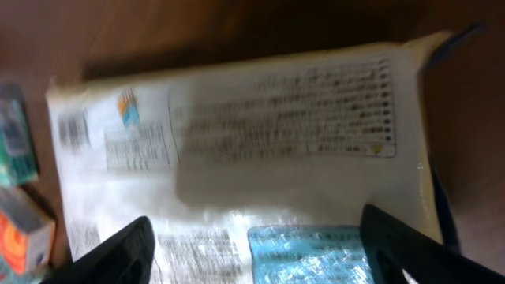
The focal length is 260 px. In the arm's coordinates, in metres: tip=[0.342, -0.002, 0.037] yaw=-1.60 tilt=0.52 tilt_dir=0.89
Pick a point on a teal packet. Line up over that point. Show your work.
Teal packet: pixel (18, 164)
Spot straight below the gripper: (287, 196)
Error right in the picture ≈ -0.234 m
Error up in the picture ≈ -0.003 m
Picture right, in the arm's axes = (cos(yaw), sin(yaw)) = (cos(-1.60), sin(-1.60)) = (-0.029, -1.000)
Picture up, in the arm's axes = (-sin(yaw), cos(yaw)) = (1.000, -0.029)
Move = error right × picture right + error up × picture up = -0.234 × (-0.029, -1.000) + (-0.003) × (1.000, -0.029) = (0.004, 0.234) m
New position = tip + move = (0.342, -0.002) + (0.004, 0.234) = (0.346, 0.232) m
Length of the move = √(0.004² + 0.234²) = 0.234 m
Lined up before moving (within 0.02 m)? 0.234 ≥ 0.02, so no
